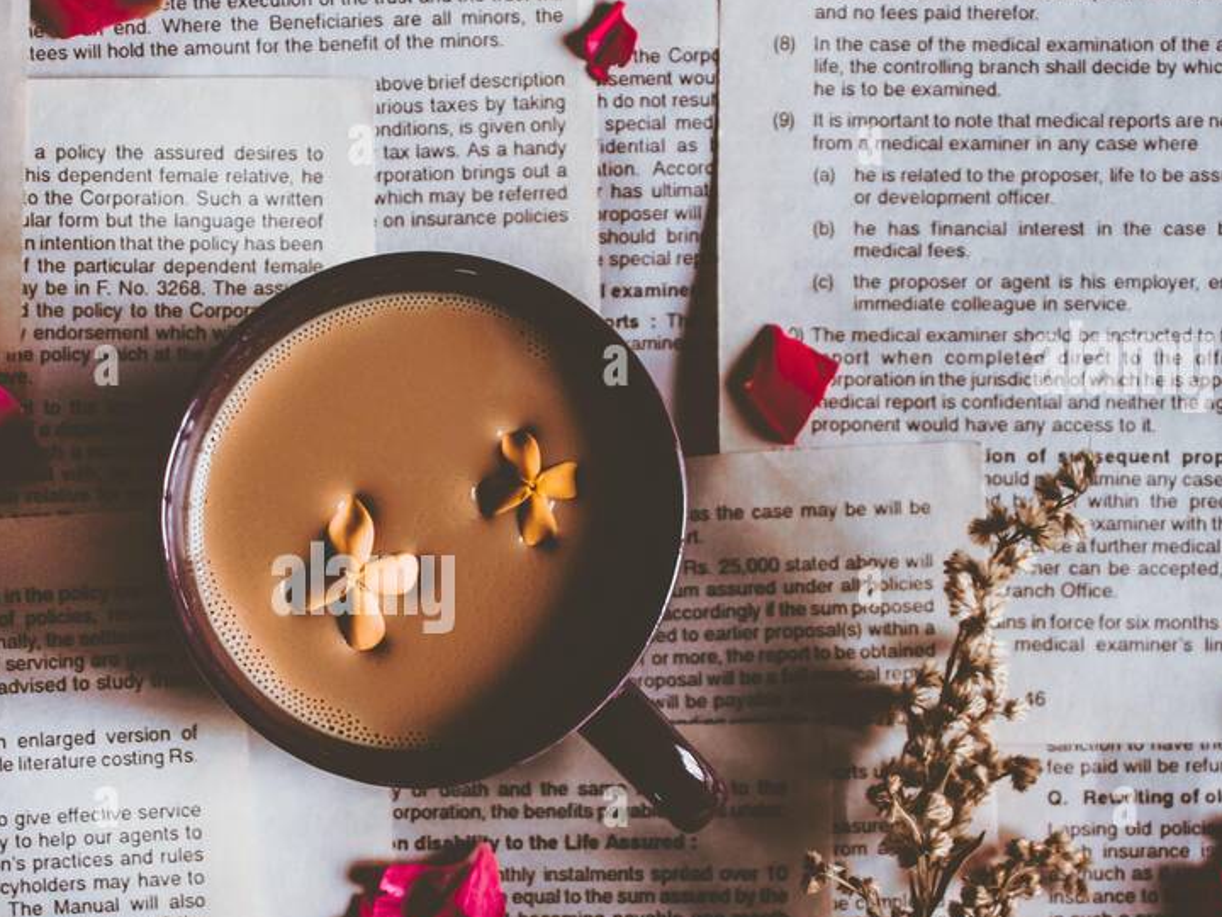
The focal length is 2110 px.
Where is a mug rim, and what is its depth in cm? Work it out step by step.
Location: (221, 389)
Endpoints: (357, 778), (442, 252)
Apparent size = √((442 - 357)² + (778 - 252)²) = 533 px
Real size ≈ 8.6 cm
Depth = focal length × real size / apparent size = 2110 × 8.6 / 533 = 34.0 cm
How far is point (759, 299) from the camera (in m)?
0.368
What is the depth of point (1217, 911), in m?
0.370
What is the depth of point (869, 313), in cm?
36.9
